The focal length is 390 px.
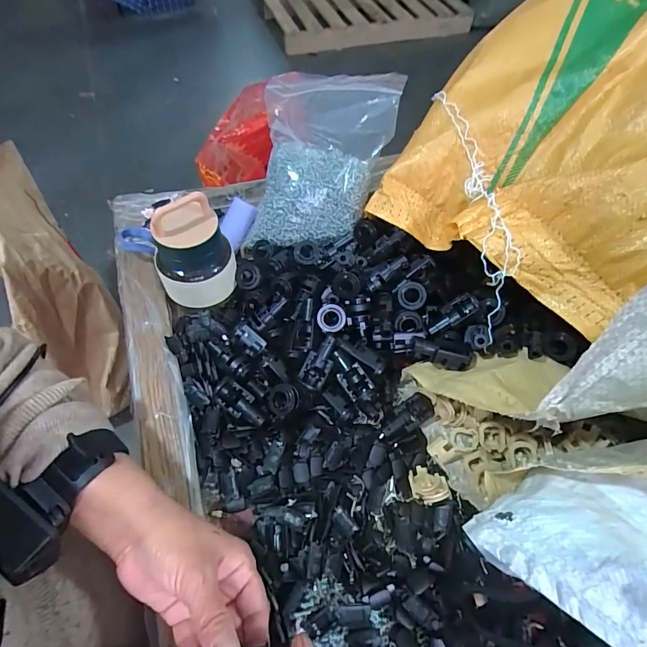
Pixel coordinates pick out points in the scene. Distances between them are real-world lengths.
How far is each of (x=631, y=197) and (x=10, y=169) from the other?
3.212ft

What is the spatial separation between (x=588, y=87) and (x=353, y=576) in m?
0.481

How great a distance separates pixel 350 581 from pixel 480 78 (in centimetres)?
48.1

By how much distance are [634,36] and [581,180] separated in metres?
0.146

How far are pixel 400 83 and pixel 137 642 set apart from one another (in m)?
0.582

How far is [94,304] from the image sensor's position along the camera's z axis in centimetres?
84.8

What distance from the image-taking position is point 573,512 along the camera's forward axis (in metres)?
0.251

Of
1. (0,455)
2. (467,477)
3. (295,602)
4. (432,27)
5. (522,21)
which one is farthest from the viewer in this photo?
(432,27)

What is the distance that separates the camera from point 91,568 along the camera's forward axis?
0.307 meters

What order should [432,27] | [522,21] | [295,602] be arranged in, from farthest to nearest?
1. [432,27]
2. [522,21]
3. [295,602]

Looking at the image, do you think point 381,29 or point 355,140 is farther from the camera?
point 381,29

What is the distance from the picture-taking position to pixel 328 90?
0.409m

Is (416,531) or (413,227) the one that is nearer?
(416,531)

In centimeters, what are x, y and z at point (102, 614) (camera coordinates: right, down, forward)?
(-16.8, 22.1, 29.5)

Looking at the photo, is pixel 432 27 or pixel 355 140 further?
pixel 432 27

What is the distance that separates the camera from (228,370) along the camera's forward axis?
372 millimetres

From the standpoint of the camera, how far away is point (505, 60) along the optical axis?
0.389 m

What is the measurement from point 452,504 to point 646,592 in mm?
131

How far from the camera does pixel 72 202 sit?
1589 millimetres

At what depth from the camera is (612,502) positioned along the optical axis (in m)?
0.260

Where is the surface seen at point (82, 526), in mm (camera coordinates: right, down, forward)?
(-164, 138, 264)

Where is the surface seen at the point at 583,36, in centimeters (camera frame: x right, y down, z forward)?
(24.6, -27.2, 36.7)

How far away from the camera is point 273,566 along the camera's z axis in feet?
1.001
